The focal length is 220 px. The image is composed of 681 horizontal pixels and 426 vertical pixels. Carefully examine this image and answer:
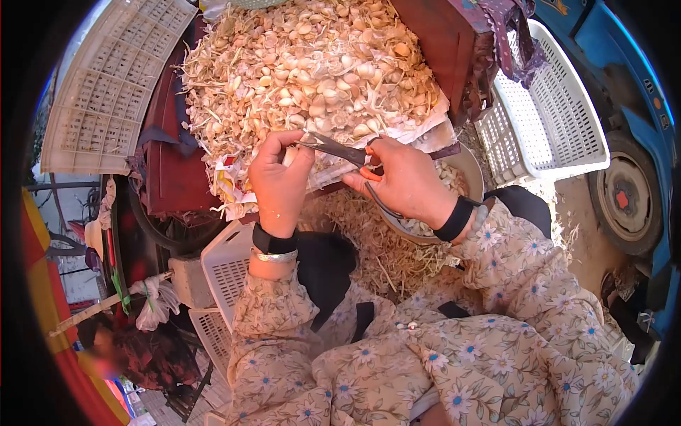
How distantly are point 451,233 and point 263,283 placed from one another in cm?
23.1

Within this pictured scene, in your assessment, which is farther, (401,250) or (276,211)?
(401,250)

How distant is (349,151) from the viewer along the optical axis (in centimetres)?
25.0

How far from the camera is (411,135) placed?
1.038ft

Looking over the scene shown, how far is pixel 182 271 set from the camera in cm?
58.8

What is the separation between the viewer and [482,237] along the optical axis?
0.691ft

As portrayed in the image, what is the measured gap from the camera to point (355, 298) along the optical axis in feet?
1.293

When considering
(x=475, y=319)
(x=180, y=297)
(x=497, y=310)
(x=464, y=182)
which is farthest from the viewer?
(x=180, y=297)

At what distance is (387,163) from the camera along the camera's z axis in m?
0.246

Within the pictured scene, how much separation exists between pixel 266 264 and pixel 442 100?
1.114 ft

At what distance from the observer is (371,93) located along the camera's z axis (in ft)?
0.978

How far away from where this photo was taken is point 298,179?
22.9cm

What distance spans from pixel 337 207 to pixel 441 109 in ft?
1.664

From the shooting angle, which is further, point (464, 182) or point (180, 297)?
point (180, 297)

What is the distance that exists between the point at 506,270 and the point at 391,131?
261 mm

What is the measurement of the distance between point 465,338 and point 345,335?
0.219 meters

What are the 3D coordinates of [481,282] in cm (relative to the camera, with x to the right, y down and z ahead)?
(14.8, 7.6, 21.3)

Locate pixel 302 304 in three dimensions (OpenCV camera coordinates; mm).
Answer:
(-69, 117, 271)

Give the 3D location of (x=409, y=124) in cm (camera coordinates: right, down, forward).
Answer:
(9.0, -14.9, 31.9)

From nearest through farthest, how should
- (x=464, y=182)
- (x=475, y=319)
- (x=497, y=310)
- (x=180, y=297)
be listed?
(x=475, y=319) < (x=497, y=310) < (x=464, y=182) < (x=180, y=297)

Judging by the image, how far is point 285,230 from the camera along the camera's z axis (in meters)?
0.239

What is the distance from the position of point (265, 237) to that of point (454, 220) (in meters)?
0.212
